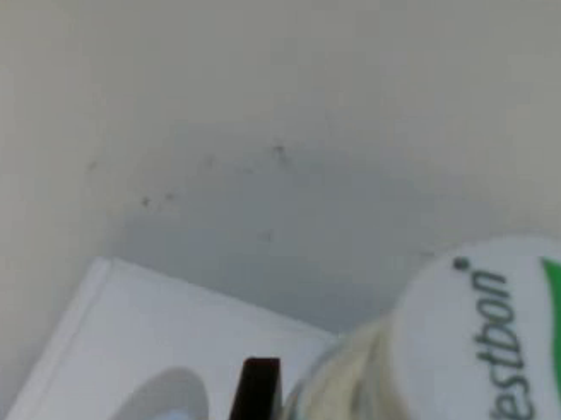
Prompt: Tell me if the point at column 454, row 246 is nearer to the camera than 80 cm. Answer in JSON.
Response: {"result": true}

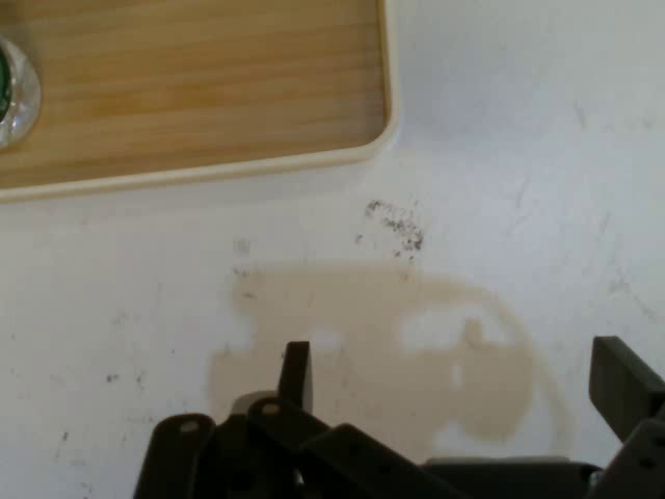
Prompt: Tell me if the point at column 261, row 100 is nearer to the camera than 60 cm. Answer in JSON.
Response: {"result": true}

